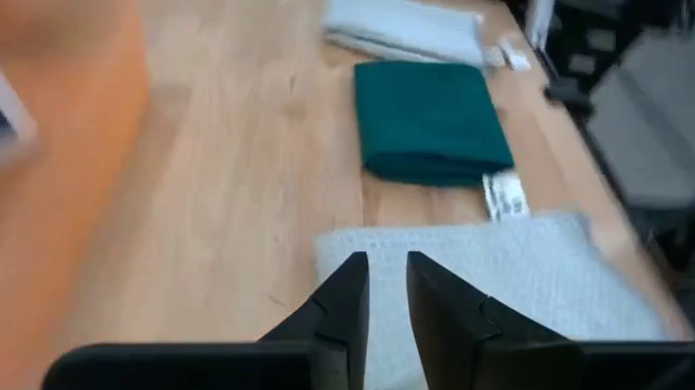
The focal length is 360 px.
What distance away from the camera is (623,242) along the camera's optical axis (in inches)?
11.27

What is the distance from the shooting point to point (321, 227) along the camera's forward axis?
24.1cm

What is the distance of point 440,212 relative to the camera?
26.8 cm

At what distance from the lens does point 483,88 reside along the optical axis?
317 mm

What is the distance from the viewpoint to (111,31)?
25.6cm

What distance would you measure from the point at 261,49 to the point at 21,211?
225mm

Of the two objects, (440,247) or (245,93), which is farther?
(245,93)

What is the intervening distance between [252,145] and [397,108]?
117 mm

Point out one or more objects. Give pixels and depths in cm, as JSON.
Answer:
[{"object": "green cloth", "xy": [433, 120], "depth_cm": 28.4}, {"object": "paper tag", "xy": [505, 197], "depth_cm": 28.1}]

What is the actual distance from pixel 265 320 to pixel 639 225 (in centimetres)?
30.6

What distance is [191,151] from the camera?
0.256 m

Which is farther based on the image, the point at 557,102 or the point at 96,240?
the point at 557,102

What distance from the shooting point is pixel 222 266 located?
0.696ft

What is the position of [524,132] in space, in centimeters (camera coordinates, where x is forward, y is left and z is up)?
(34.7, -17.2, 6.1)

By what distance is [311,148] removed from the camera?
28.0 centimetres

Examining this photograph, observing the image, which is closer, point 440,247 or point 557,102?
point 440,247

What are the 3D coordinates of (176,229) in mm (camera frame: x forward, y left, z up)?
(220, 104, -21)

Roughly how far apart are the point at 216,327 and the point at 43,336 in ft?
0.260
